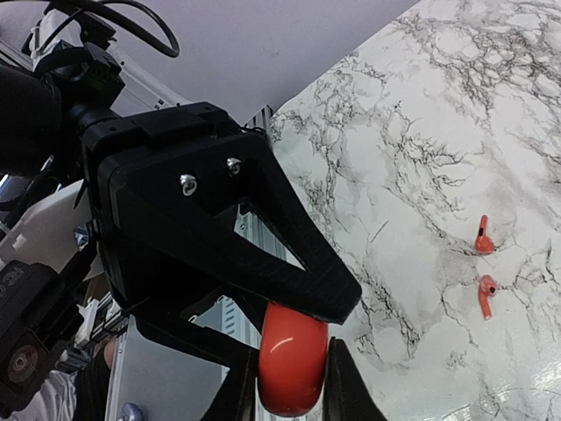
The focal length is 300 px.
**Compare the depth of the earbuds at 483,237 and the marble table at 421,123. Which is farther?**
the marble table

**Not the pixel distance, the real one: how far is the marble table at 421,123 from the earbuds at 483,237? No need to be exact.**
0.18 m

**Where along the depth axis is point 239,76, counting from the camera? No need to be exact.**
0.64 m

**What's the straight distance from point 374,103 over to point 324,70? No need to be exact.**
0.28 m

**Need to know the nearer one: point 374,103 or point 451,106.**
point 451,106

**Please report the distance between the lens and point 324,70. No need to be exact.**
0.63 m

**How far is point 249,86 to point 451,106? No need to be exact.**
0.48 m

